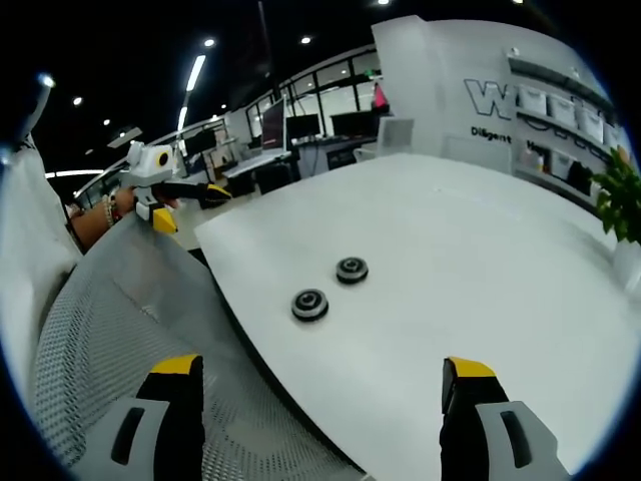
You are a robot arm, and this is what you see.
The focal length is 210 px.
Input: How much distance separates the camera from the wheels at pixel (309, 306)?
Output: 0.230 metres
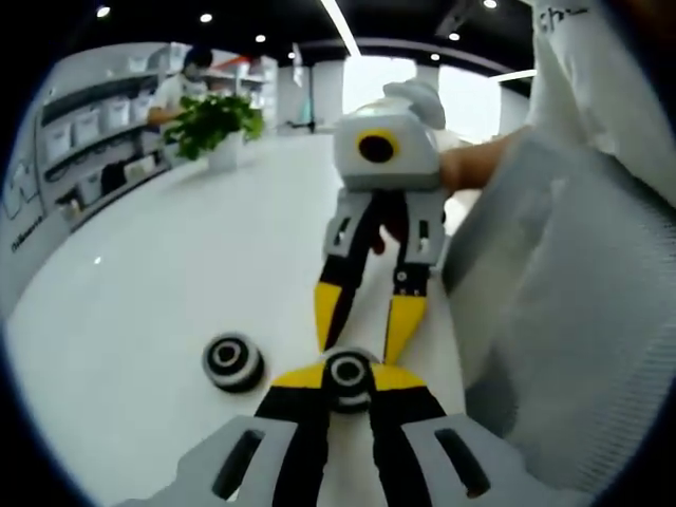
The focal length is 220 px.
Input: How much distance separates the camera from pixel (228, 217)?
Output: 0.336 metres
